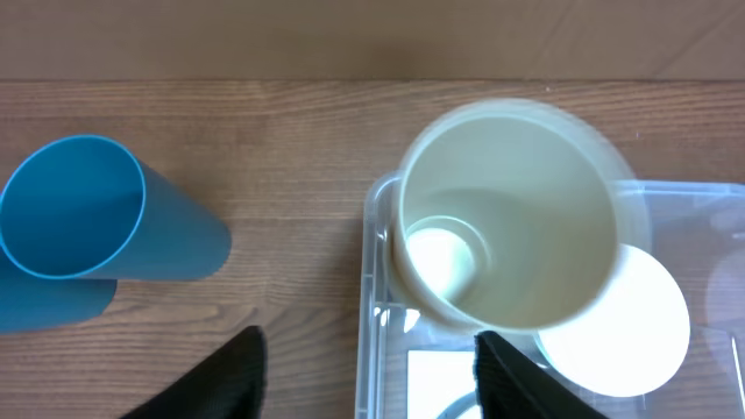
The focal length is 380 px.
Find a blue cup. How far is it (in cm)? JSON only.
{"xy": [99, 222], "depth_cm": 30.3}
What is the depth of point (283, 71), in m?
0.421
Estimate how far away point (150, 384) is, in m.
0.360
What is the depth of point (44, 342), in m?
0.372
